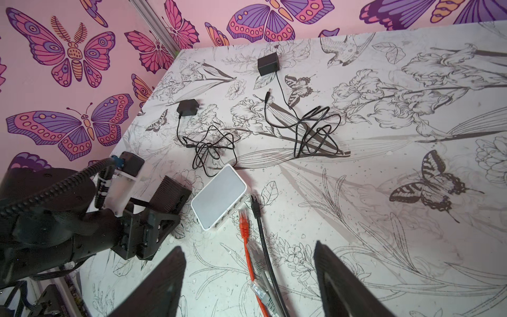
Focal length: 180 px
The left/right displacement of the orange plug near (244, 222) relative to the tool tip is 0.5 cm to the left.
Laterally, the white switch near (219, 196) lies away from the gripper tips by 4.9 cm to the left.
The gripper's remaining advance to be level with the white switch near (219, 196) is 19.4 cm.
